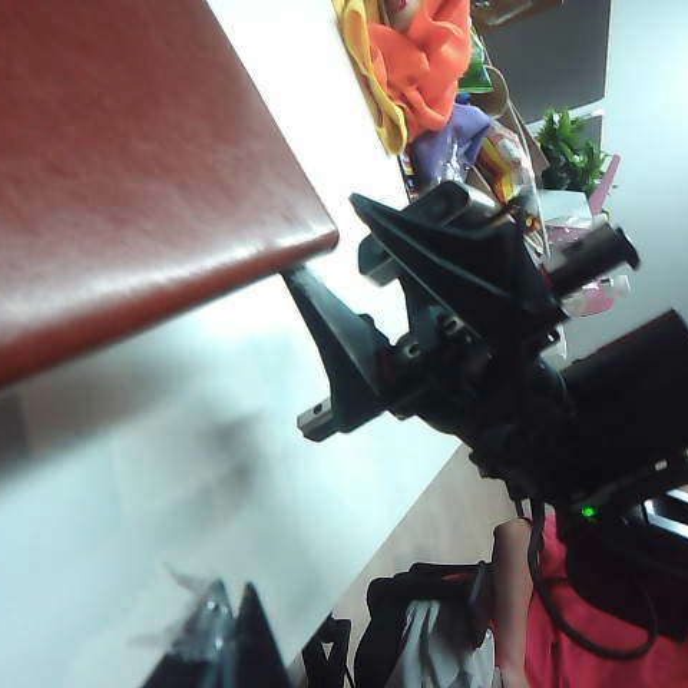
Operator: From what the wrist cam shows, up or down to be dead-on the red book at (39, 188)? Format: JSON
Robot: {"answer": "up"}
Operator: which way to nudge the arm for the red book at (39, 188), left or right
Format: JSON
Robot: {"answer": "left"}
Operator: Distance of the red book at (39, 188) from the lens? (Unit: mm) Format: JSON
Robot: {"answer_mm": 156}
